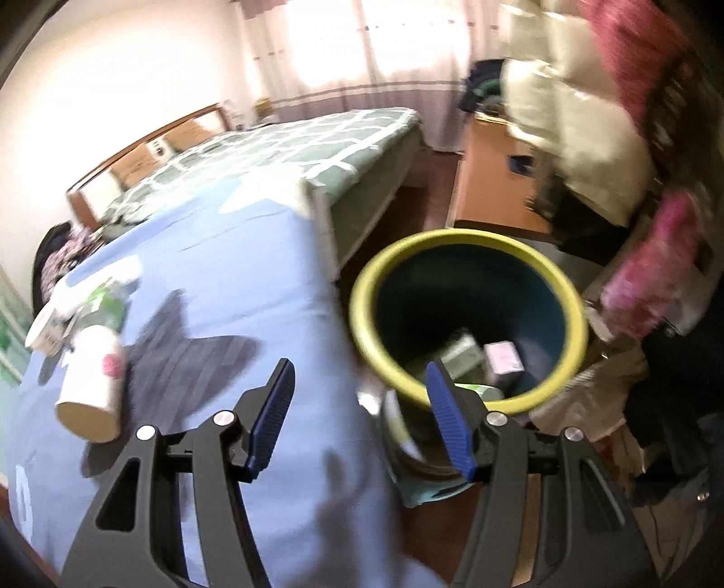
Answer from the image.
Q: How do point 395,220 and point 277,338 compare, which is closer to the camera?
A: point 277,338
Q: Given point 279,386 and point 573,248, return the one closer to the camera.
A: point 279,386
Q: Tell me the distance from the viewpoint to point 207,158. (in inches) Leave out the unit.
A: 69.8
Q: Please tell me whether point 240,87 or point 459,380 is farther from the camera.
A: point 240,87
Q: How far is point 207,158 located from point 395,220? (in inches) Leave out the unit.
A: 61.4
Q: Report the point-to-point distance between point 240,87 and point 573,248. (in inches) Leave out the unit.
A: 147.6
